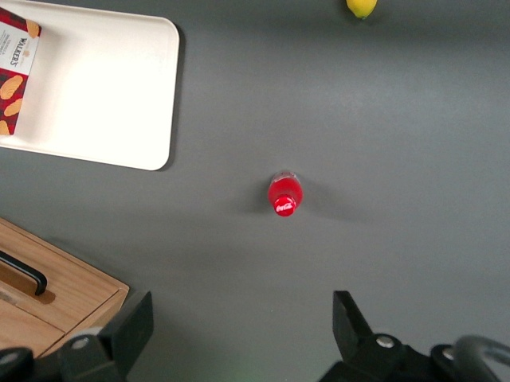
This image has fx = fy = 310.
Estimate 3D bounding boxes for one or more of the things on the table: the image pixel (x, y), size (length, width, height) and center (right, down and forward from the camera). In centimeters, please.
red Coca-Cola bottle: [285, 193], [4.5, 4.1, 17.9], [4.6, -0.4, 46.9] cm

